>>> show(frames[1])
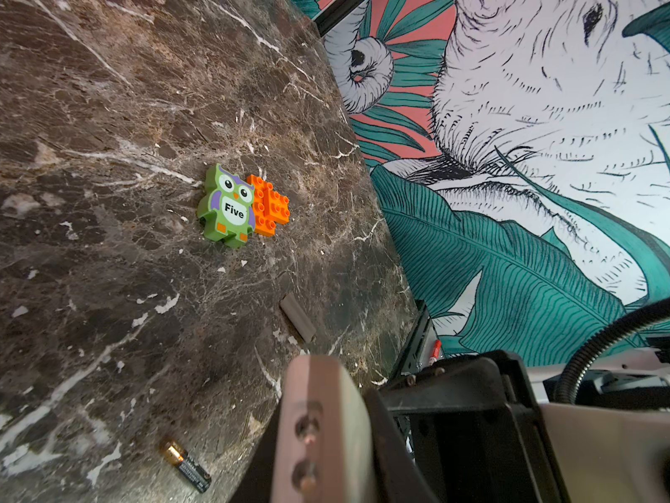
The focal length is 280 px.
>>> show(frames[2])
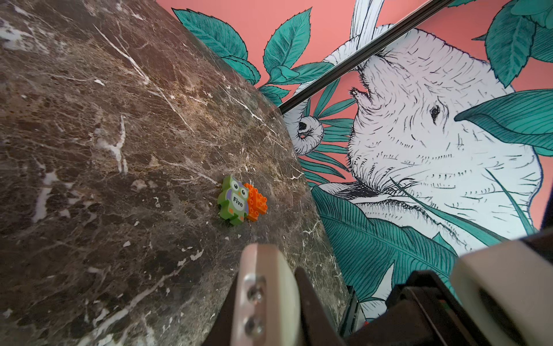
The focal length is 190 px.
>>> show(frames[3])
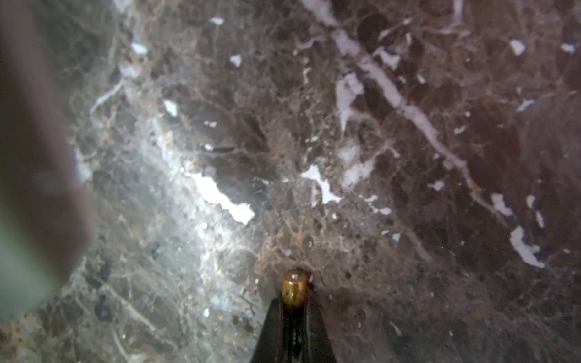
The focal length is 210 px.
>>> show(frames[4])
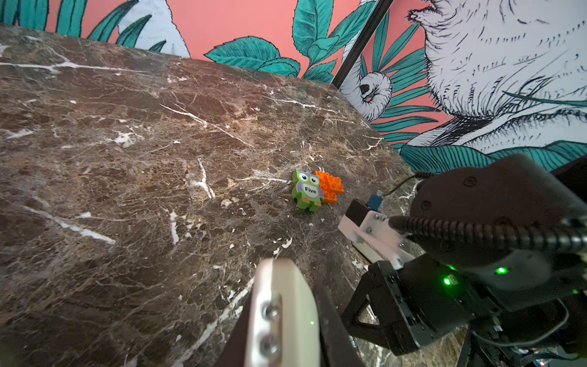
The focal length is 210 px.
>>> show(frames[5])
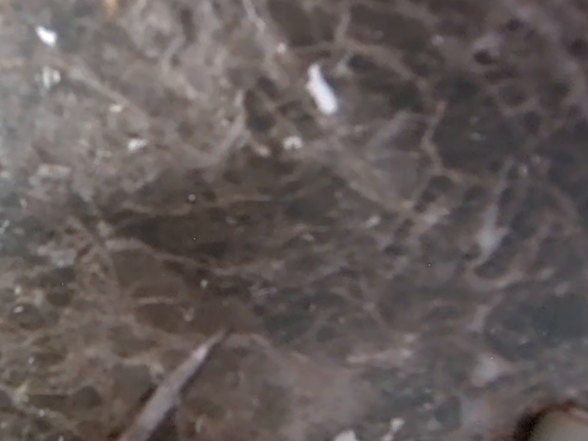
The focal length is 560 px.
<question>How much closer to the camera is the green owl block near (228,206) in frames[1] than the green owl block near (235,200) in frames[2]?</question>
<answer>4.2 cm</answer>
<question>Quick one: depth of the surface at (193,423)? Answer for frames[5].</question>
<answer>8.9 cm</answer>
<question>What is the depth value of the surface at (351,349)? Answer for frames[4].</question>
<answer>6.0 cm</answer>
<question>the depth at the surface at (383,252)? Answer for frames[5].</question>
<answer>8.8 cm</answer>
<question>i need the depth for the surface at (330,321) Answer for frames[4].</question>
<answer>6.9 cm</answer>
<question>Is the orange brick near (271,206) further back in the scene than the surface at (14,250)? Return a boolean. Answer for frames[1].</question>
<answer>true</answer>
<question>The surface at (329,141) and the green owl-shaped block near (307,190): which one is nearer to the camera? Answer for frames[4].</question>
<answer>the green owl-shaped block near (307,190)</answer>
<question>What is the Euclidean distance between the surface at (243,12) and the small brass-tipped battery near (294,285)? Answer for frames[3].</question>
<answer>10.9 cm</answer>
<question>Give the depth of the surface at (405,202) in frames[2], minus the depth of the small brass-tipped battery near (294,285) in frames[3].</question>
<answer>55.8 cm</answer>
